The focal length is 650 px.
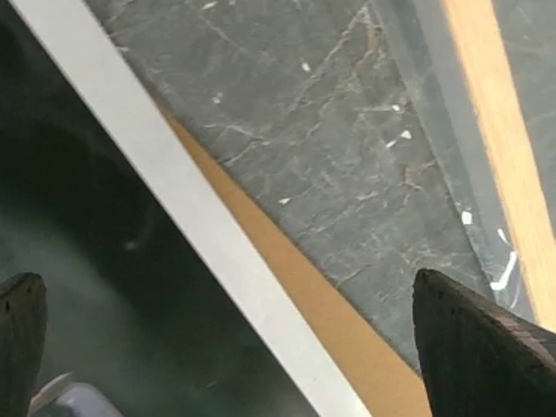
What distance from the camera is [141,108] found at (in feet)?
0.65

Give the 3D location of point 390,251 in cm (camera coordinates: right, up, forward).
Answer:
(4.0, -1.6, 23.8)

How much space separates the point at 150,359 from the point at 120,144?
3.10 inches

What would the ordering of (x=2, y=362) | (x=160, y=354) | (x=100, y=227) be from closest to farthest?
(x=2, y=362) < (x=100, y=227) < (x=160, y=354)

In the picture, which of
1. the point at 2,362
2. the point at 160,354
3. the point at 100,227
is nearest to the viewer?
the point at 2,362

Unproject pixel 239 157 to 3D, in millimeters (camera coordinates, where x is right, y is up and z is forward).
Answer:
(-13, 17, 214)

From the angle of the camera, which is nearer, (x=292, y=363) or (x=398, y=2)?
(x=398, y=2)

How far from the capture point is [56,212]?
20.2 centimetres

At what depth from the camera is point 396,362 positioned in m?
0.25

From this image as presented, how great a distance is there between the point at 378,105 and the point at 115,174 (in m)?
0.09

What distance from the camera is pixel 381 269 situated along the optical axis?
0.786 ft

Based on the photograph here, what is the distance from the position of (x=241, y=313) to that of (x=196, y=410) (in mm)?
42

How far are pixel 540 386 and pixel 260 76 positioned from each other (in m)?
0.14

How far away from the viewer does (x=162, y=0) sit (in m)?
0.19

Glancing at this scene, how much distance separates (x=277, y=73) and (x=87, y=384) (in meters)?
0.13

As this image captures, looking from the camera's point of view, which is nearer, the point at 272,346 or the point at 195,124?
the point at 195,124

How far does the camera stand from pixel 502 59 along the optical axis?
223mm

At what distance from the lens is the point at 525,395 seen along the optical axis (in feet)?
0.31

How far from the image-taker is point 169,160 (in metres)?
0.20

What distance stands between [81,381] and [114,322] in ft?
0.09

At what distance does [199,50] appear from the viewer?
0.20 m

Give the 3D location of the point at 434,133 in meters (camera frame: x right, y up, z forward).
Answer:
(0.053, 0.026, 0.227)

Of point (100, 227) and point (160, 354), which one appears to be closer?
point (100, 227)
